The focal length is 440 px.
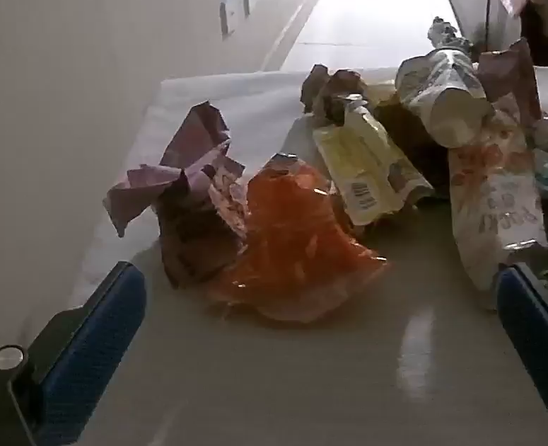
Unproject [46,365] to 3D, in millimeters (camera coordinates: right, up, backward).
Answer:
(-45, -29, -74)

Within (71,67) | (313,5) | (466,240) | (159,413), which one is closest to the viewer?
(159,413)

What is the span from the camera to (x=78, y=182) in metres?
0.570

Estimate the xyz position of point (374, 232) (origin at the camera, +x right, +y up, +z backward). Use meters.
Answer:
(0.074, -0.008, -0.319)

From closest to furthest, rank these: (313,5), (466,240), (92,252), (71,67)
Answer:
(466,240) < (92,252) < (71,67) < (313,5)

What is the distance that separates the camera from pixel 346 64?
4.913 feet

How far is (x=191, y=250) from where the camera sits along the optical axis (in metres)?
0.291

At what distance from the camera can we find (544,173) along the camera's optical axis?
10.09 inches

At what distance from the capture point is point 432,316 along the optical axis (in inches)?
10.36

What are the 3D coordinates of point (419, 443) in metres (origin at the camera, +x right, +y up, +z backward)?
(0.074, -0.124, -0.207)

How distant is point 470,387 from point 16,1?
55.8 cm

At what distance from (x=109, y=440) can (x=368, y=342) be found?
16.8cm

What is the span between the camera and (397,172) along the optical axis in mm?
291

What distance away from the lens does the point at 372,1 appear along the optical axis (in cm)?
202.0

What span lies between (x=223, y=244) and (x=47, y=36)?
0.384m

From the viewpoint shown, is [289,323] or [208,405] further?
[289,323]

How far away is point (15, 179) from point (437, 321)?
1.524 feet

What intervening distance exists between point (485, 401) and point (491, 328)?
0.052 m

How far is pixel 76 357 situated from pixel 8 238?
0.461 metres

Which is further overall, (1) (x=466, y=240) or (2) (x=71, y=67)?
(2) (x=71, y=67)

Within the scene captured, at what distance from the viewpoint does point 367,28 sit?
1.732 m

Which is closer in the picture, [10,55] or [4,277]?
[10,55]

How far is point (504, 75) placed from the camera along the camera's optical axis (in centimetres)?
31.6
